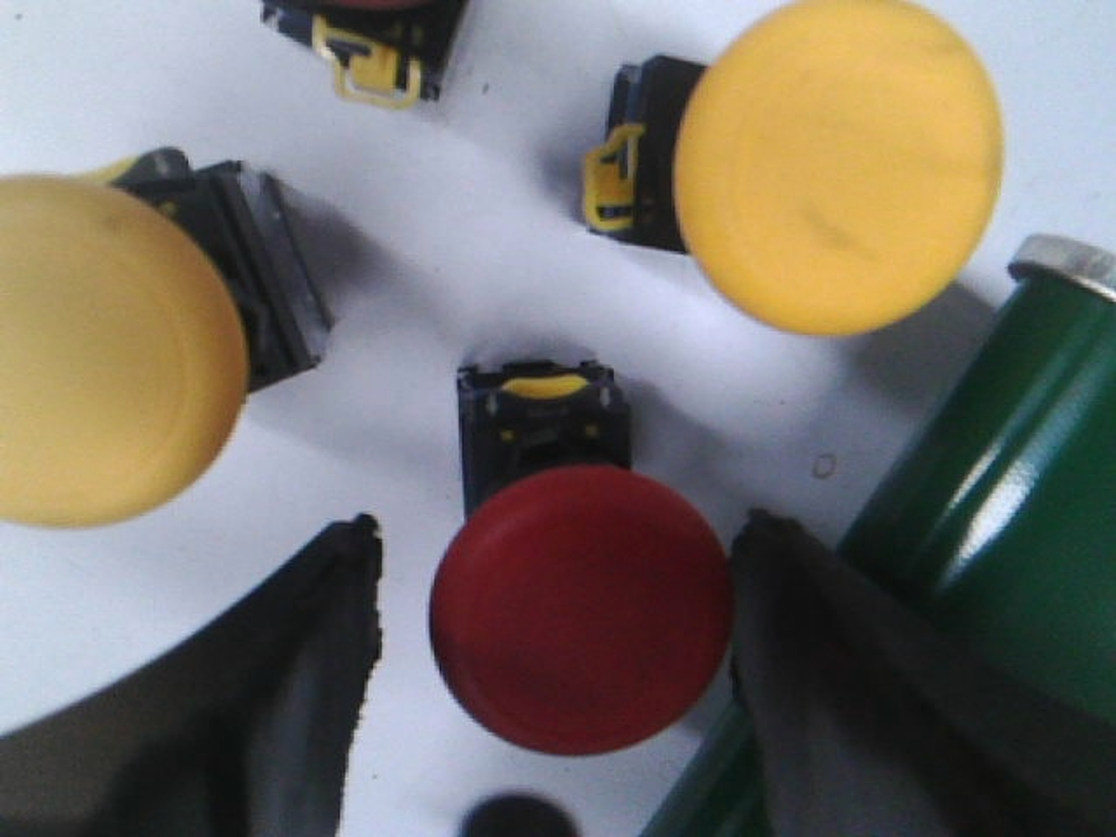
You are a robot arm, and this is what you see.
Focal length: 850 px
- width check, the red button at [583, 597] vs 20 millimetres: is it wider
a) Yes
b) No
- a
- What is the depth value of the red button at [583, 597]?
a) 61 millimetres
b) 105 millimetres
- b
